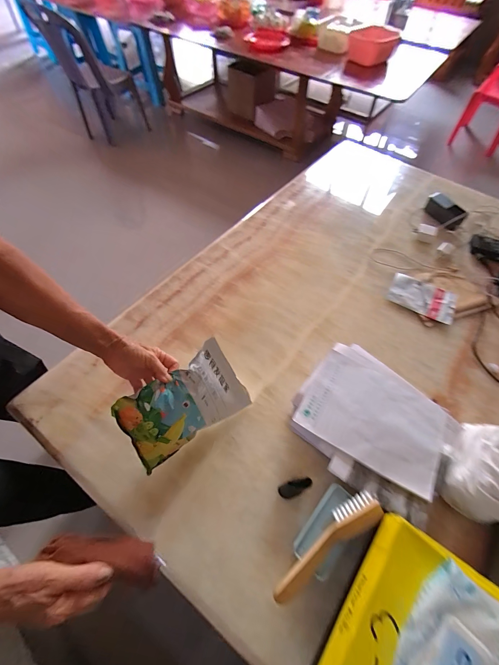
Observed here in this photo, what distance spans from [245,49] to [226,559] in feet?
8.064

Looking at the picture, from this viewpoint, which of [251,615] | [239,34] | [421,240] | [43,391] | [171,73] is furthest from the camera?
[171,73]

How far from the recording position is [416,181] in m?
1.114

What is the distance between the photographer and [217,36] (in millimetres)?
1843

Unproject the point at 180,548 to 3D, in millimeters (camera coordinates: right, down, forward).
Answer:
(-112, 356, 470)

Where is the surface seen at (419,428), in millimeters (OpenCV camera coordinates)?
(331, 187, 530)

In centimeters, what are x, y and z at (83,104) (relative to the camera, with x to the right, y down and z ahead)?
(-105.0, -145.3, 193.5)

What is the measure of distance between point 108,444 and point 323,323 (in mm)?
537

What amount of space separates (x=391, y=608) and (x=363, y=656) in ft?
0.204

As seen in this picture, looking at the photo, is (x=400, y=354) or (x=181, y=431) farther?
(x=400, y=354)

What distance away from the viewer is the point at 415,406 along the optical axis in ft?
1.828

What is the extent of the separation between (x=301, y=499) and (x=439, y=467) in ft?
0.839

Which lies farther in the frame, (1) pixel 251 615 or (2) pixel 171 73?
(2) pixel 171 73

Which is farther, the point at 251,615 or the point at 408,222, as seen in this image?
the point at 408,222

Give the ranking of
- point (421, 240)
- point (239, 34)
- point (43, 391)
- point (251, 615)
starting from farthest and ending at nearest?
point (239, 34)
point (421, 240)
point (43, 391)
point (251, 615)

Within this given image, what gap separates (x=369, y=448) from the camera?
508 mm

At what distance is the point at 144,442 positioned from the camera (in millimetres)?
491

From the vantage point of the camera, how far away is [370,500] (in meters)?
0.446

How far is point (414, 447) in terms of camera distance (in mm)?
507

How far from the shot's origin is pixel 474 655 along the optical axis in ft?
1.029

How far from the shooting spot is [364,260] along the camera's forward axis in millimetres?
840

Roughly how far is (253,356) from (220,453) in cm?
21.8

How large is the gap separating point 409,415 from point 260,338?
356 mm
